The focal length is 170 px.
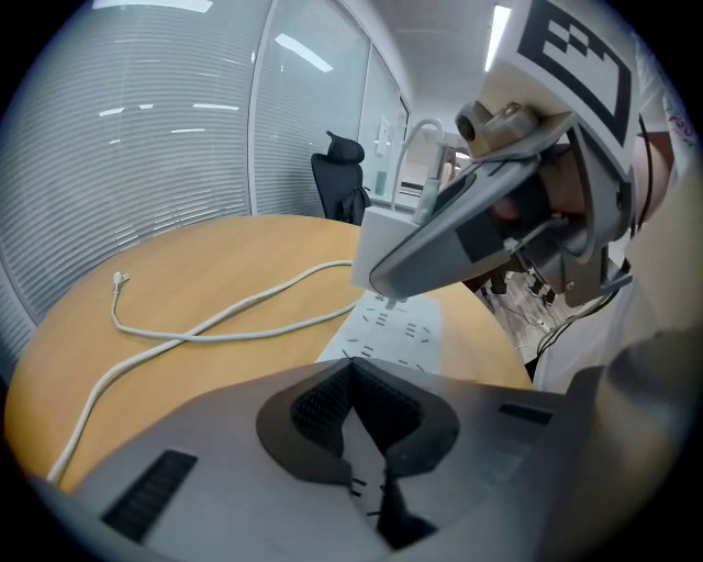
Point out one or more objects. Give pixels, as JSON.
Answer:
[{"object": "power strip", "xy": [395, 330]}, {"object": "charger", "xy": [379, 247]}]

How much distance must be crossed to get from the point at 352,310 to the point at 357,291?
39 millimetres

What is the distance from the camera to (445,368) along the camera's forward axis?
0.420 ft

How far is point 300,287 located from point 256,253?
0.494ft

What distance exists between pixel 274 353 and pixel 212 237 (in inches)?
15.88

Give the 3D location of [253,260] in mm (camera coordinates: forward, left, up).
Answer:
(265, 170, 29)

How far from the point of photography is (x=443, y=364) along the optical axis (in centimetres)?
13.1

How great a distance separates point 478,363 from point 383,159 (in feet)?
7.942

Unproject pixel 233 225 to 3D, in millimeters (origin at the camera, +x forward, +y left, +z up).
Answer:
(446, 368, 164)

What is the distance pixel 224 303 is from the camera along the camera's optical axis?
169 mm

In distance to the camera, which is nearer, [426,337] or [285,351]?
[285,351]

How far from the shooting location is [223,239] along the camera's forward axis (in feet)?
1.114

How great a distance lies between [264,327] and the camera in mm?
150

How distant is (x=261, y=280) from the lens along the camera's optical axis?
0.217 meters

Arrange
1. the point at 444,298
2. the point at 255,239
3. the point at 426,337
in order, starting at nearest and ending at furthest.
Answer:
the point at 426,337, the point at 444,298, the point at 255,239

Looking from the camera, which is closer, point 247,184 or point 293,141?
point 247,184

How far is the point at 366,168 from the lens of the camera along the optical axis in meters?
1.571

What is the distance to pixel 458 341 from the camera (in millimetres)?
156
